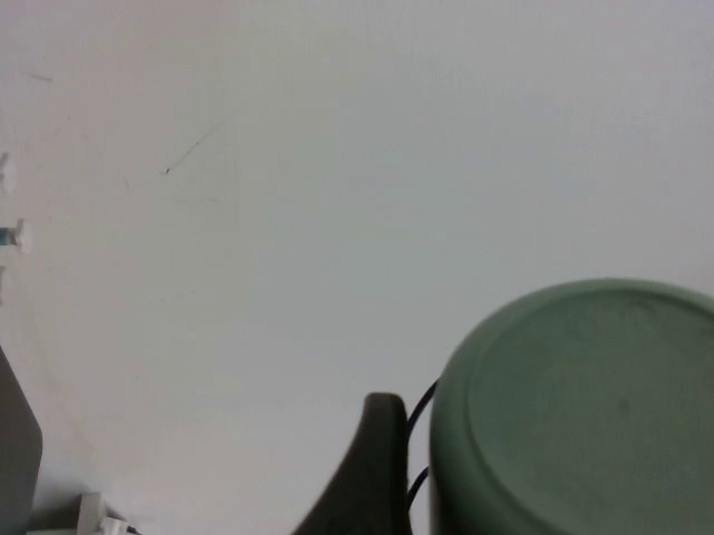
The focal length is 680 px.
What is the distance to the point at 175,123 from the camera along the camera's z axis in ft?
1.533

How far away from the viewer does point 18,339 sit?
1.675ft
